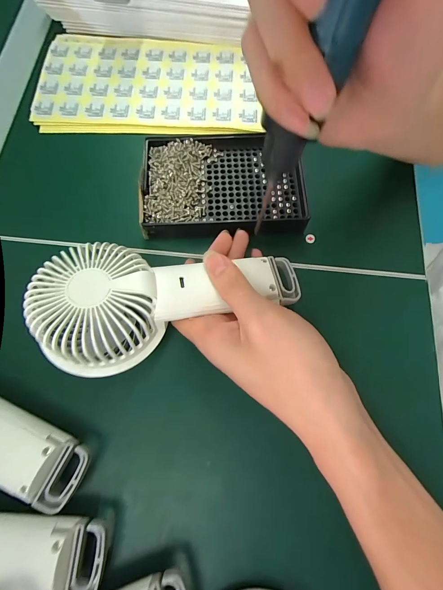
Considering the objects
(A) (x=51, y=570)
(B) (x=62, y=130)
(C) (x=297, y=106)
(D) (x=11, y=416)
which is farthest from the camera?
(B) (x=62, y=130)

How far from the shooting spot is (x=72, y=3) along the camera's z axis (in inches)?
11.86

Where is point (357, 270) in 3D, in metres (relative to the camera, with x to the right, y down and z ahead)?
(0.118, -0.022, 0.247)

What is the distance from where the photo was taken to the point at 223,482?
0.724ft

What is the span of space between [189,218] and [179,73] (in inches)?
7.18

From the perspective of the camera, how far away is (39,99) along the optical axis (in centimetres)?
29.0

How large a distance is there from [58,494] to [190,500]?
0.089 metres

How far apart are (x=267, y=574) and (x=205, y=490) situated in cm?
6.1

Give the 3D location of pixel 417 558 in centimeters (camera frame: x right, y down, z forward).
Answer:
(9.6, 12.9, 13.9)

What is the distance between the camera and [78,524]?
17.4 centimetres

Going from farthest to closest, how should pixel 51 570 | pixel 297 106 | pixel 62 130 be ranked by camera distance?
1. pixel 62 130
2. pixel 51 570
3. pixel 297 106

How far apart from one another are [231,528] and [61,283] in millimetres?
205

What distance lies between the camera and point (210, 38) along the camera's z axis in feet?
1.028

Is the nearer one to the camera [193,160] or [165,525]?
[165,525]

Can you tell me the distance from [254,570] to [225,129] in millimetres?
358

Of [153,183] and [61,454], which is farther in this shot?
[153,183]

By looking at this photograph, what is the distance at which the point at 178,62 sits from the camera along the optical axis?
309 mm

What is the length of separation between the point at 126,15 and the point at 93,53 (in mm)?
52

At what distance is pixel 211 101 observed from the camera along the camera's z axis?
0.955 ft

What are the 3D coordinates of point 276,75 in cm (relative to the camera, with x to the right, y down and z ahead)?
(2.2, -8.6, 11.2)

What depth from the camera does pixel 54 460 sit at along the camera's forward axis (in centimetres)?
17.9

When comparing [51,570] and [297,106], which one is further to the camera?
[51,570]

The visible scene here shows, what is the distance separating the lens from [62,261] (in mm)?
187
